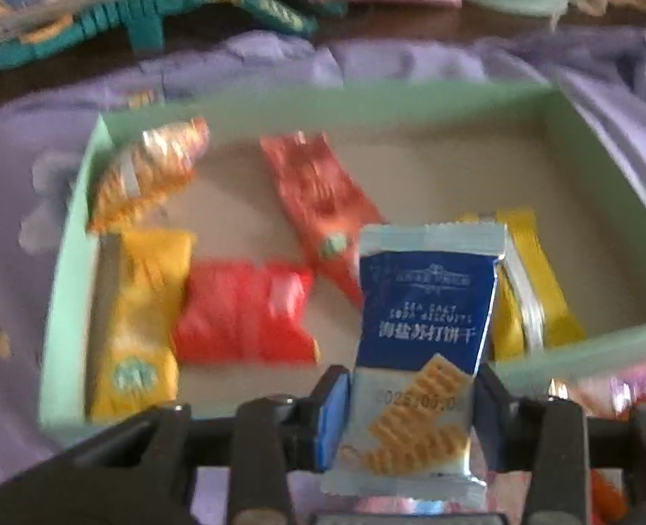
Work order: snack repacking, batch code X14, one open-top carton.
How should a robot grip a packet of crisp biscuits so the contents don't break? Gently, without squeezing hard
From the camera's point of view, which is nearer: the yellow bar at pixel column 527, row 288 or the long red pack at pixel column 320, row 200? That would be the yellow bar.
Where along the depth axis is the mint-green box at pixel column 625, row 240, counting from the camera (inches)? Its depth is about 12.4 inches.
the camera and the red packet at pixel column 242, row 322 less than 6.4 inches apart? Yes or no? no
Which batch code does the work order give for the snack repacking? The batch code is X14.
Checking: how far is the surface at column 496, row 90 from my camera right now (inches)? I'd estimate 14.8 inches.
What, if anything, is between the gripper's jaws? The gripper has a blue and white packet of sea salt soda biscuits between its jaws.
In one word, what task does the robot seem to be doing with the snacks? Sorting
